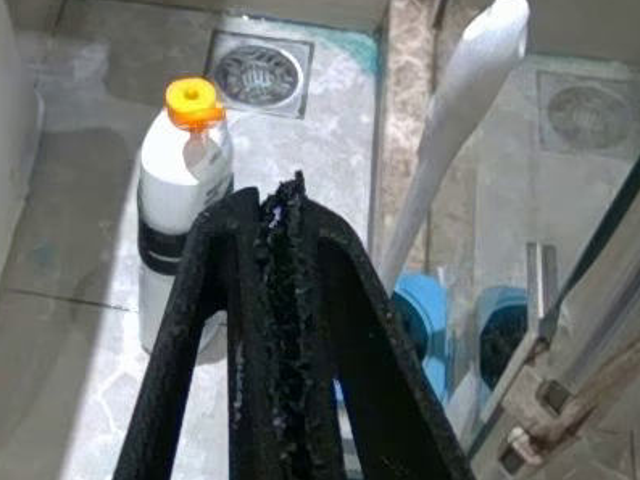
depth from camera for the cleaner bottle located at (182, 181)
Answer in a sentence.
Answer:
From where the picture was taken, the cleaner bottle located at (182, 181) is about 644 mm away.
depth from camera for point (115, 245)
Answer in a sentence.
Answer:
From where the picture was taken, point (115, 245) is about 865 mm away.
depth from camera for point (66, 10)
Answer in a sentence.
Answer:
From where the picture was taken, point (66, 10) is about 1012 mm away.
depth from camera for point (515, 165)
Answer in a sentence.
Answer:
From where the picture was taken, point (515, 165) is about 537 mm away.
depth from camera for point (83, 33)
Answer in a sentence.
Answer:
From where the picture was taken, point (83, 33) is about 998 mm away.
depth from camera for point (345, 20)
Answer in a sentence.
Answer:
From where the picture was taken, point (345, 20) is about 1033 mm away.
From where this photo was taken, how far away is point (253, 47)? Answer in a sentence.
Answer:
Measured from the camera, point (253, 47) is 1015 mm away.
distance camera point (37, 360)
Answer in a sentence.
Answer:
The scene depth at point (37, 360) is 795 mm.
